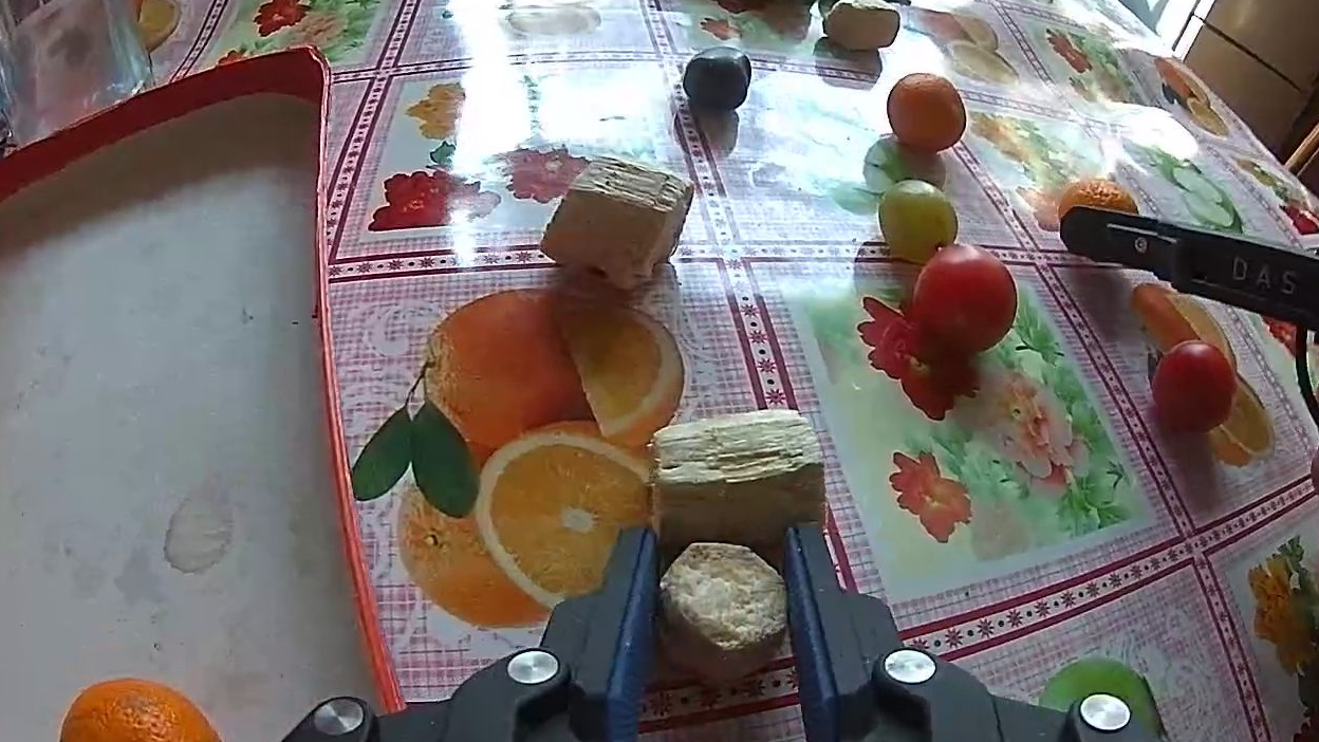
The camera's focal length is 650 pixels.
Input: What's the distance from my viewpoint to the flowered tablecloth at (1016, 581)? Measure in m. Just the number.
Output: 0.144
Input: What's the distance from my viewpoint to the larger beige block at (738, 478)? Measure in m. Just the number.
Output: 0.122
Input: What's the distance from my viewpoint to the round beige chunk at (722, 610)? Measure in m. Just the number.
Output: 0.111
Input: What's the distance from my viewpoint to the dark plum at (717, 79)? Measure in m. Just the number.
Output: 0.227
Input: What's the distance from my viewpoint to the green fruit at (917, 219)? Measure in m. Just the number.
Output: 0.193
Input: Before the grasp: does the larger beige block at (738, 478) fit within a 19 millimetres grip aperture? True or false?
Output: False
